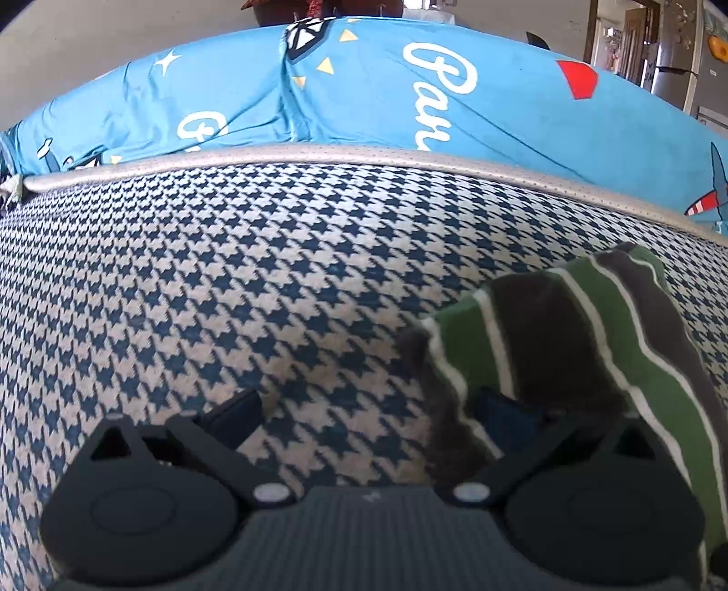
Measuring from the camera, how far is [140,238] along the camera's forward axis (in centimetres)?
24.5

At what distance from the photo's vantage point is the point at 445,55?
0.944 ft

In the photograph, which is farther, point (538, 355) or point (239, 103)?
point (239, 103)

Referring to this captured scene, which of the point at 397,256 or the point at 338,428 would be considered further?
the point at 397,256

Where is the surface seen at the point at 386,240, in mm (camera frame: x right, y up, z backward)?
(11, 53, -240)

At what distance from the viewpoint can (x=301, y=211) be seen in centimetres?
26.3

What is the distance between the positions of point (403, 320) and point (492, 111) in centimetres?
28.4

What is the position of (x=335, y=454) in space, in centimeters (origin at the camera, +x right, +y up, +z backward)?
(-1.6, -6.2, -14.0)

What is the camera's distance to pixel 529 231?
0.843ft

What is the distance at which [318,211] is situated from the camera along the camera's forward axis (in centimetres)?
26.4

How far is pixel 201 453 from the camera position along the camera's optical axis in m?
0.069

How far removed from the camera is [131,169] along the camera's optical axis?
13.81 inches

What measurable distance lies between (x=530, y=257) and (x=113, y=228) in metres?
0.383

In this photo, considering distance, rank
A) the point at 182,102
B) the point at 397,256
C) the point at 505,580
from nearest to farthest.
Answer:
the point at 505,580, the point at 397,256, the point at 182,102

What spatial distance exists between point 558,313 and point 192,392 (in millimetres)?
185

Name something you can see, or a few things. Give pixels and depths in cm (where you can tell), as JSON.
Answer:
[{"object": "garment", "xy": [582, 345]}, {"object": "doorway", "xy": [637, 46]}, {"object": "bright blue sheet", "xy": [364, 91], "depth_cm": 31.8}]

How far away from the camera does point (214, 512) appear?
0.050 m

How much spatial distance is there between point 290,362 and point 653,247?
363mm
